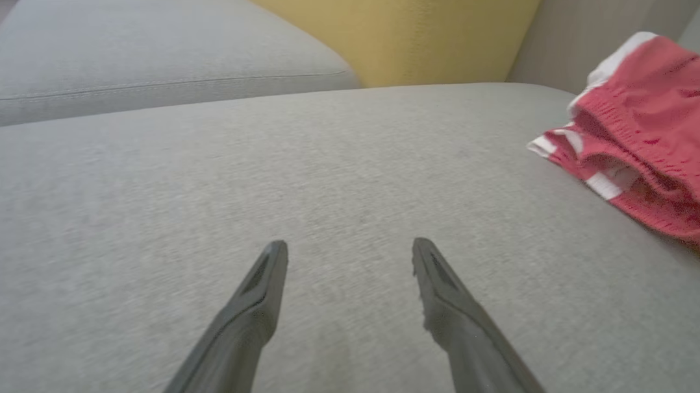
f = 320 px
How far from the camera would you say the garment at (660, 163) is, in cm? 19.1 centimetres
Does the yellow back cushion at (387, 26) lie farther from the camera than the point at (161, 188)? yes
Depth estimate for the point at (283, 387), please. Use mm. 97 millimetres
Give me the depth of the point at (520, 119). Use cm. 32.9 centimetres
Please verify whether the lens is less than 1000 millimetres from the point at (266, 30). yes
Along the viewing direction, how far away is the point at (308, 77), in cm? 51.3 centimetres
